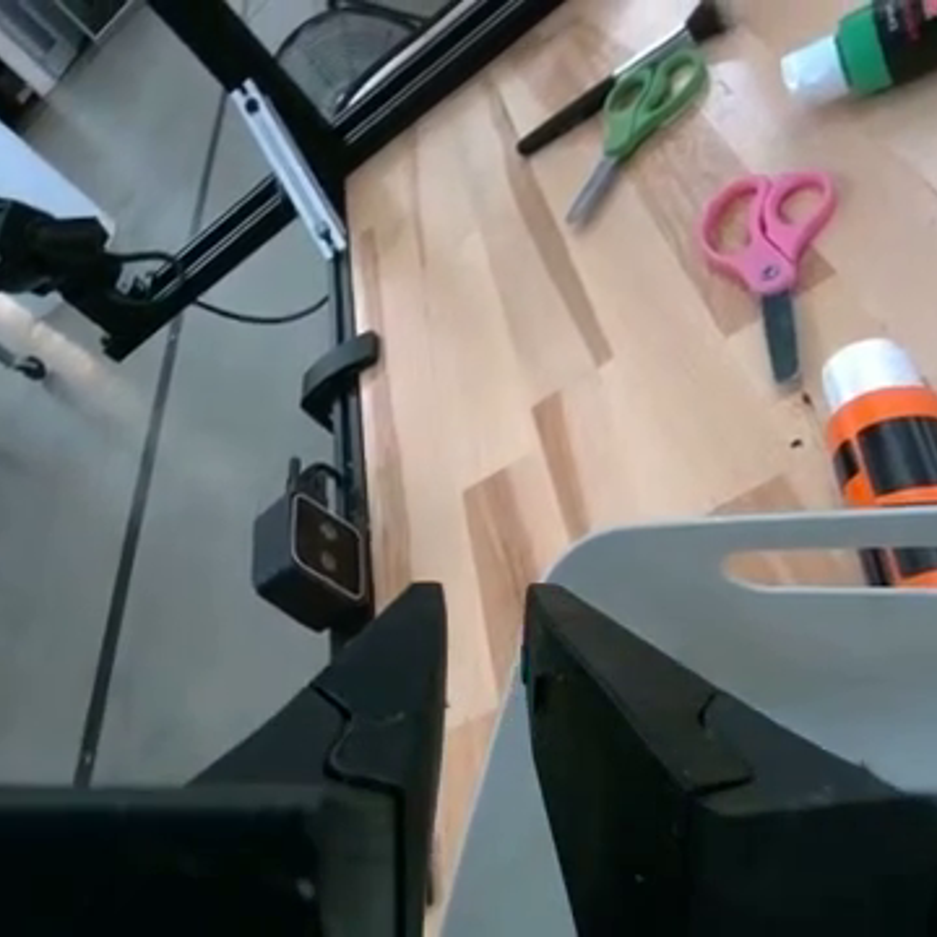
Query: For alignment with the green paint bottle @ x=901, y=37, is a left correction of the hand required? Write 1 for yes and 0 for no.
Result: 0
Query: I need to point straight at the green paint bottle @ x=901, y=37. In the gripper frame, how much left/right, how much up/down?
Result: It's 7.3 in to the right and 4.0 in up.
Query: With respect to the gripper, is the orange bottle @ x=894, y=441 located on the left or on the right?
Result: Right, no doubt.
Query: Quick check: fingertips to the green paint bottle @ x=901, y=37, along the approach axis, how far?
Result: About 11.0 in.
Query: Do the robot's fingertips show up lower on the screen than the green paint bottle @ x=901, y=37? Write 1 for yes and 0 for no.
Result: 1.
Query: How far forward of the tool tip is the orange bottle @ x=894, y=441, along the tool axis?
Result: Approximately 5.1 in.
